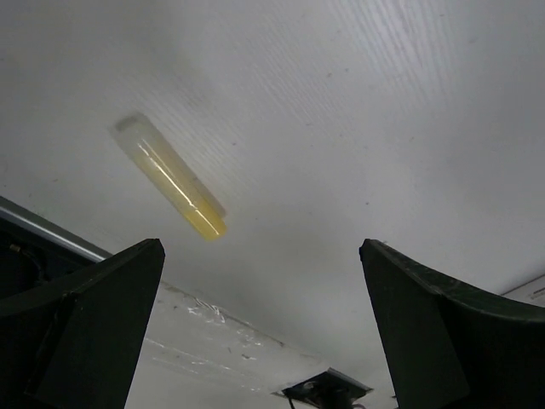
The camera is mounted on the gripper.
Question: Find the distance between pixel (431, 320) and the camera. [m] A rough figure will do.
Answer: 0.09 m

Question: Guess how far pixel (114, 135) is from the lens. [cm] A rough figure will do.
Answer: 23 cm

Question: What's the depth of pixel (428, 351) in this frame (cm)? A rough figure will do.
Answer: 9 cm

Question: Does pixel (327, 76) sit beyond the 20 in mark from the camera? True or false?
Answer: false

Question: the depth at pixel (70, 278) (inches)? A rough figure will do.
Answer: 4 in

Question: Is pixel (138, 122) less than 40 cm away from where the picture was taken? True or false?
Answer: true

